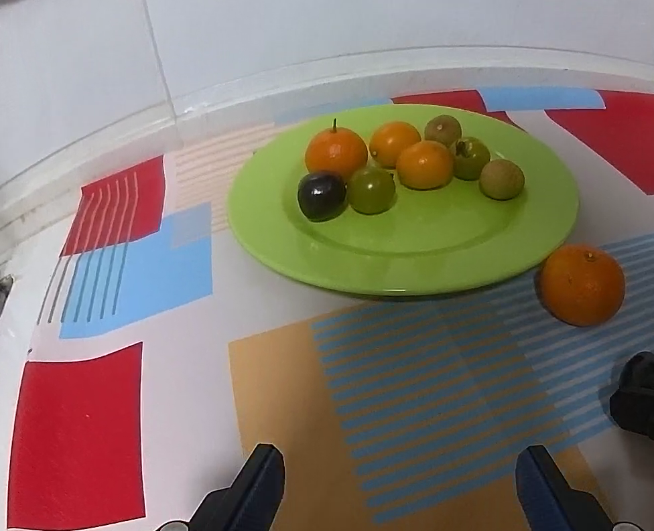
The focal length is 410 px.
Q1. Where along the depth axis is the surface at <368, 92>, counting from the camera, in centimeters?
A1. 34.8 cm

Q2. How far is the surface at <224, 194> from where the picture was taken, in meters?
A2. 0.298 m

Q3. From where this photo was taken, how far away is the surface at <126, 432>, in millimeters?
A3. 165 mm

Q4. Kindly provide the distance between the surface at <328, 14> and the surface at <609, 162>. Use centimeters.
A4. 26.6 cm

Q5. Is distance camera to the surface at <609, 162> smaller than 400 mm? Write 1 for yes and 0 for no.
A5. 1

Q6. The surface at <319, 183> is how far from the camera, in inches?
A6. 9.1 in

